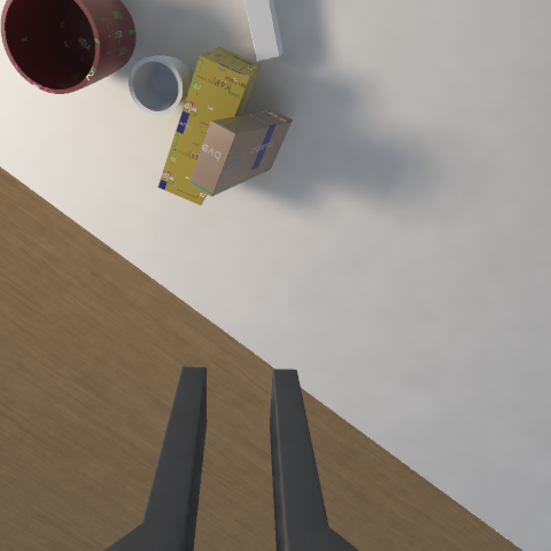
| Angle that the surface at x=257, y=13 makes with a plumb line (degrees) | 90 |
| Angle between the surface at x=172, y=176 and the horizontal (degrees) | 0 |
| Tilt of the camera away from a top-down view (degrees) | 29 |
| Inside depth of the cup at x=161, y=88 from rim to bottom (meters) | 0.046 |
